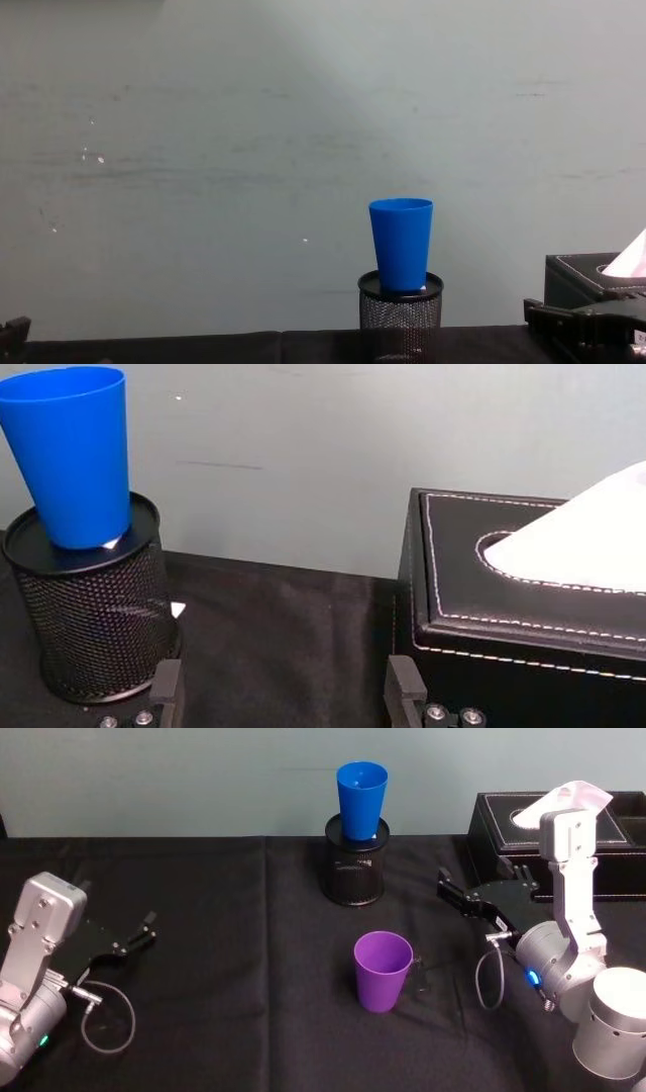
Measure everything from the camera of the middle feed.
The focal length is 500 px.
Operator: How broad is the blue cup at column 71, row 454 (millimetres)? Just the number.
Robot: 51
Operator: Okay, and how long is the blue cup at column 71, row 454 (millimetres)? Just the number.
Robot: 94
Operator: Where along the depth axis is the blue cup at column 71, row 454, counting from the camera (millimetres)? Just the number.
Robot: 224
